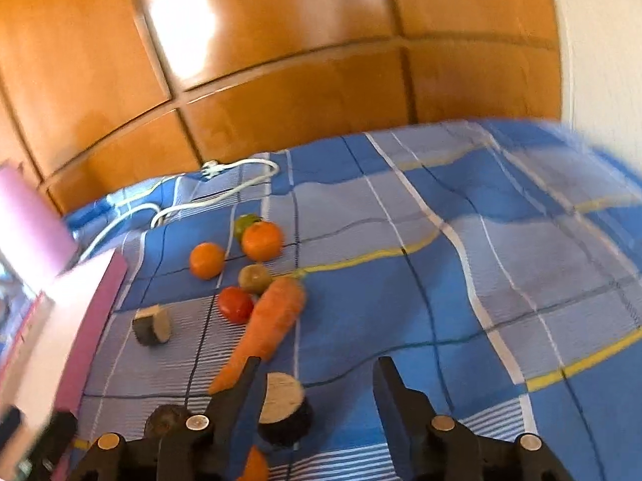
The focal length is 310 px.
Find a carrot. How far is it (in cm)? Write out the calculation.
Pixel: (279, 306)
Edge pixels: (245, 331), (275, 349)
Span in pixels = √((275 - 245)² + (349 - 331)²) = 35 px
Physical span ≈ 2.4 cm
Depth = focal length · physical span / span in pixels = 310 · 2.4 / 35 = 21.3 cm
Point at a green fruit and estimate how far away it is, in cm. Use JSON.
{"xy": [251, 218], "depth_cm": 30.6}
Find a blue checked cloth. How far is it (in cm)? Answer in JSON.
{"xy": [529, 286], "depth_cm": 19.0}
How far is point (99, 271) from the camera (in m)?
0.331
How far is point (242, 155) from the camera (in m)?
0.508
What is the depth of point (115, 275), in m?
0.310
